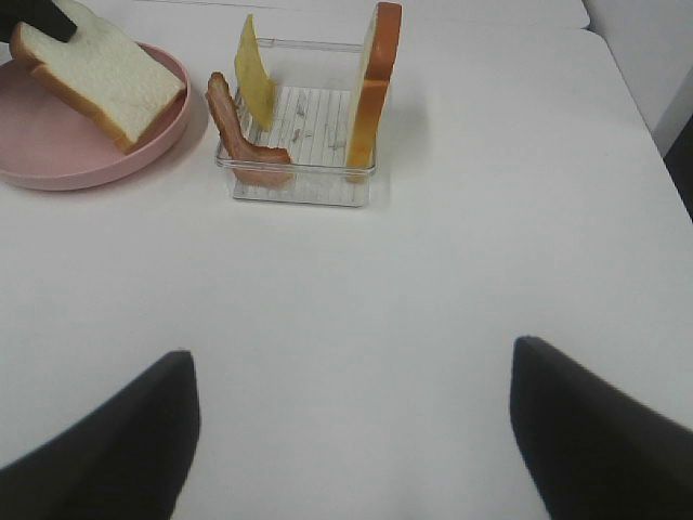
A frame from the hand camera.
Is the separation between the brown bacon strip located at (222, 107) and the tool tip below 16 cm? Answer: no
